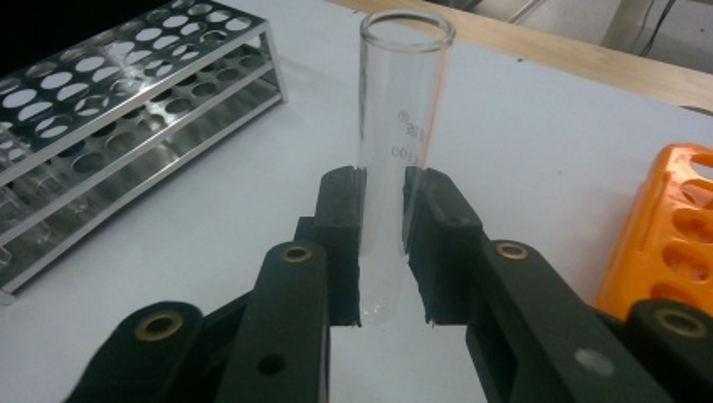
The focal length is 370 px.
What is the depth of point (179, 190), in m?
0.270
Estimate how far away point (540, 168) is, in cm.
25.8
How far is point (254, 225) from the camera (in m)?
0.245
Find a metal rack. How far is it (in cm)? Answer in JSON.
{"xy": [126, 103], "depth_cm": 22.0}
